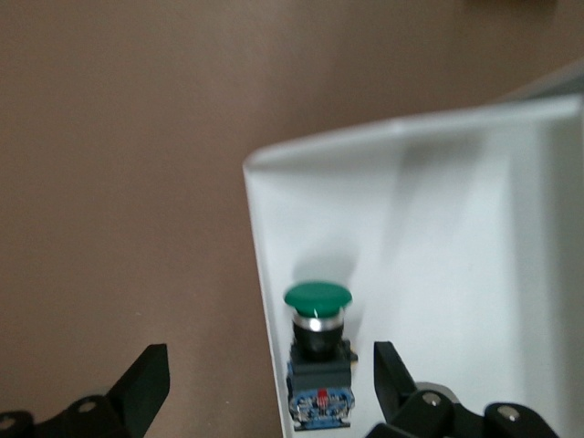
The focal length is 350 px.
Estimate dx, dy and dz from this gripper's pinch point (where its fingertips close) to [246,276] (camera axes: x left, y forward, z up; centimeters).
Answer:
(2.9, 13.4, 1.3)

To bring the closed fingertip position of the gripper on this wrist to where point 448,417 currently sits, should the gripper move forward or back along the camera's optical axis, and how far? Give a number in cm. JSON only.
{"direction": "back", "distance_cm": 6.7}

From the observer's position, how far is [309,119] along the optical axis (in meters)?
0.291

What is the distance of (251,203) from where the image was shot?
29.0 cm

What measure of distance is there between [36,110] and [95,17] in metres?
0.086

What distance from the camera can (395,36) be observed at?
0.290 m

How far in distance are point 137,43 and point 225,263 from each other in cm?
18.9

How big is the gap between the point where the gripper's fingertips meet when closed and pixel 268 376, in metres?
0.160

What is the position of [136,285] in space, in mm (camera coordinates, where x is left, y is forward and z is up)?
(131, 291, -54)

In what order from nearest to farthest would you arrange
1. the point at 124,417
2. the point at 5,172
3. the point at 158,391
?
the point at 124,417 < the point at 158,391 < the point at 5,172

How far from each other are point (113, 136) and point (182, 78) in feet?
0.237

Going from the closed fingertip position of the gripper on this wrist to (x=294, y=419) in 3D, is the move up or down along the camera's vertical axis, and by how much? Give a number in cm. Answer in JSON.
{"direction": "down", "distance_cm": 8.6}

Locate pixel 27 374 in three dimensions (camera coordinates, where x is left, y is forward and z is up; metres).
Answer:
(0.219, 0.288, -0.127)

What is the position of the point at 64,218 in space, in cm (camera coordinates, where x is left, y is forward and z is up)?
(18.6, 28.3, 0.2)

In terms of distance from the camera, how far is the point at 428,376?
30.6 centimetres

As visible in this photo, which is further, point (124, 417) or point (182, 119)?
point (182, 119)

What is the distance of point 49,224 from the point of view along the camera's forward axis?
28.3 cm

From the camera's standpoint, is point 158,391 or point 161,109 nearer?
point 158,391

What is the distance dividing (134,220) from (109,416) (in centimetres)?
21.3

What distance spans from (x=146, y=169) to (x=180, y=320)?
12.8 cm

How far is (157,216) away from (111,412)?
205 millimetres

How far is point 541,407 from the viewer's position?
11.60 inches

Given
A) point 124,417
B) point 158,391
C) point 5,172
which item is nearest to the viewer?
point 124,417

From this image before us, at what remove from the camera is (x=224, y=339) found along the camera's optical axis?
300 millimetres

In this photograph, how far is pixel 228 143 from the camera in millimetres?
288

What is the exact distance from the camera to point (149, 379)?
13.1 cm
